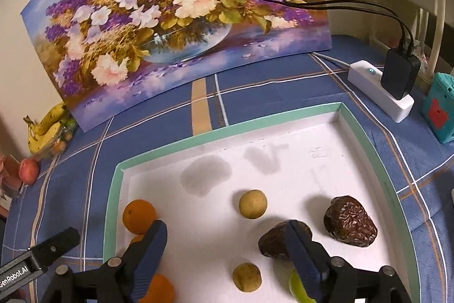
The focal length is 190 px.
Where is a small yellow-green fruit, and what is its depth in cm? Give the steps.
Position in the image: (254, 201)
Edges: (253, 189), (253, 219)
Size in the image = 219 - 189 = 30 px
Physical size ≈ 2.7 cm
Distance = focal length · physical size / size in the image = 190 · 2.7 / 30 = 17.1 cm
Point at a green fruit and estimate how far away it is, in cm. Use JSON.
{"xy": [296, 286], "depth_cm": 11.5}
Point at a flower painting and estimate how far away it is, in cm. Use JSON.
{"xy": [120, 29], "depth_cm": 23.9}
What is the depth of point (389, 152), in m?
0.167
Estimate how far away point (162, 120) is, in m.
0.291
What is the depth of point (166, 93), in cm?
34.2
